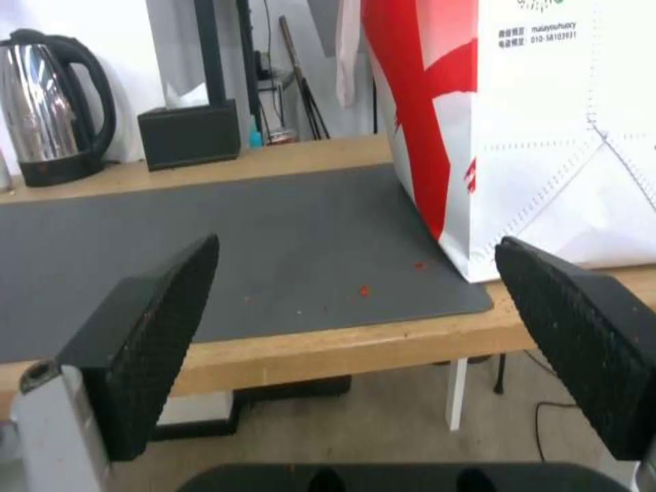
Q1. Need depth of the bag at (547,137) from the camera. (Unit: millimeters) Leave out the unit.
A1. 265

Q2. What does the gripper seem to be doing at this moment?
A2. It is holding nothing, with its jaws open in front of the table, perhaps about to reach for something or clean up the small red bits on the mat.

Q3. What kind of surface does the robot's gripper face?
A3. A wooden table with a dark grey mat

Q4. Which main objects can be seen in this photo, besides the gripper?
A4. An electric kettle, a black tissue box, a red and white bag, and a grey mat on a wooden table are in view.

